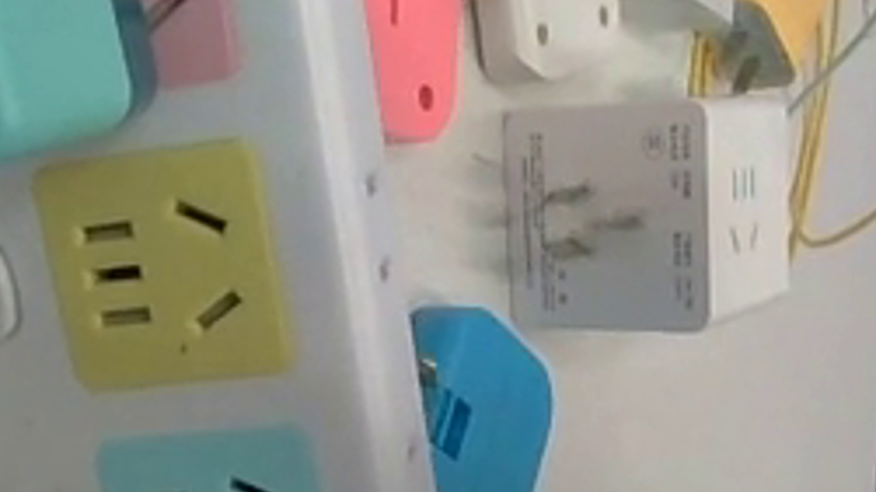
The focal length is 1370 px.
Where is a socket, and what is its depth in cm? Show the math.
Position in the image: (158, 235)
Edge pixels: (142, 155), (184, 381)
Span in pixels = sqrt((184 - 142)^2 + (381 - 155)^2) = 230 px
Real span: about 3.3 cm
Depth = focal length * real span / span in pixels = 1370 * 3.3 / 230 = 19.7 cm
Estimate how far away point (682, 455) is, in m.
0.482
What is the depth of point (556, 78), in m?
0.361
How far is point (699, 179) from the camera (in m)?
0.340
